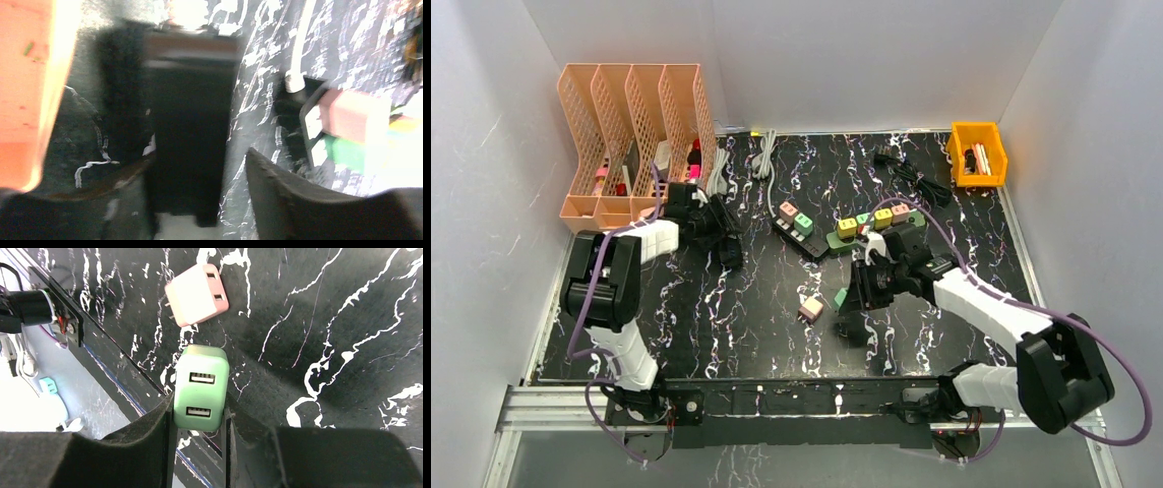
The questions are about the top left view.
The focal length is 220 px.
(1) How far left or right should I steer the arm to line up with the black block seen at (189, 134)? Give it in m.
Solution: Left 0.006 m
